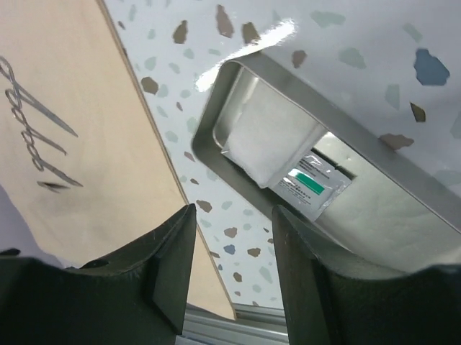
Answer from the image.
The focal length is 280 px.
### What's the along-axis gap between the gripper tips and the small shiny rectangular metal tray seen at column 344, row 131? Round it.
4cm

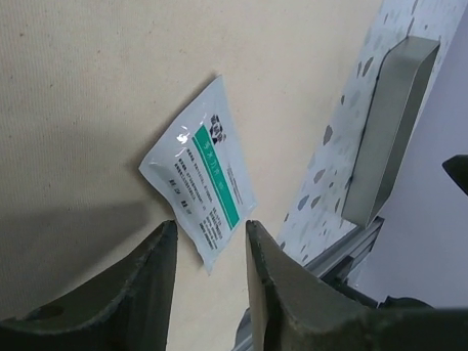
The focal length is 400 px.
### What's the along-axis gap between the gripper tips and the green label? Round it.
3cm

